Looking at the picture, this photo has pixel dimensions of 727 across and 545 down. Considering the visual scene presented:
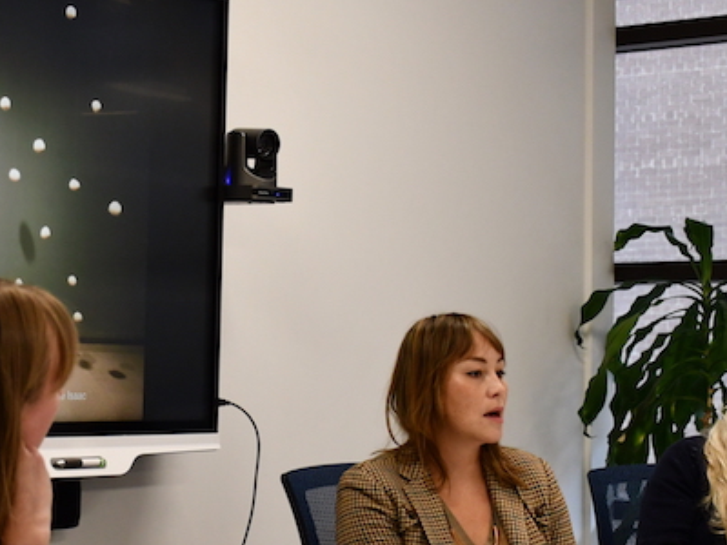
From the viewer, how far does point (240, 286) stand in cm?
414

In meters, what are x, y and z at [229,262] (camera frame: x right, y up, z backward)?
(-0.41, 0.03, -4.10)

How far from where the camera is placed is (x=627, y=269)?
6088mm

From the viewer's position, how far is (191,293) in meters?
3.64

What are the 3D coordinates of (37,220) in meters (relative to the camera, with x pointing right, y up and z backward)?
(-0.80, 0.13, -3.27)

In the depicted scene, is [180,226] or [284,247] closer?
[180,226]

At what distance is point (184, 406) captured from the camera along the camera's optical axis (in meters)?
3.63

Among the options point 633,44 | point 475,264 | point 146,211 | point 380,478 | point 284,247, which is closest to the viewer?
point 380,478

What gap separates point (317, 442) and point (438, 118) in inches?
53.4

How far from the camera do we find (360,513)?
2793mm

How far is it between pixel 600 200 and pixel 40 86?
3.26 m

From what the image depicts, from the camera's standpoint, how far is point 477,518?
2909 mm

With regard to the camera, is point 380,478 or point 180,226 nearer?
point 380,478

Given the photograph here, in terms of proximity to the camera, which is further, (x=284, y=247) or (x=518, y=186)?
(x=518, y=186)

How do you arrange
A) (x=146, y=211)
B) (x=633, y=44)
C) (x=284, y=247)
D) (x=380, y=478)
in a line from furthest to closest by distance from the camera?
(x=633, y=44) → (x=284, y=247) → (x=146, y=211) → (x=380, y=478)

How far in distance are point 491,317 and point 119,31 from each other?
7.46ft

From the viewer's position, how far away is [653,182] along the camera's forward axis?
20.4 ft

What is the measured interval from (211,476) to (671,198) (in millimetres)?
2973

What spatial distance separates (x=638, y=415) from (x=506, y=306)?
0.67m

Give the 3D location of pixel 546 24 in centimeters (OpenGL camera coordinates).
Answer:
(76, 104, -575)

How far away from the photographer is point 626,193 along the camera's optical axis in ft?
20.5

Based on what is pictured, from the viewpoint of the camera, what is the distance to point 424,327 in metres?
3.00

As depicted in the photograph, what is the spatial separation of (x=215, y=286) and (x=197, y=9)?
2.50 ft
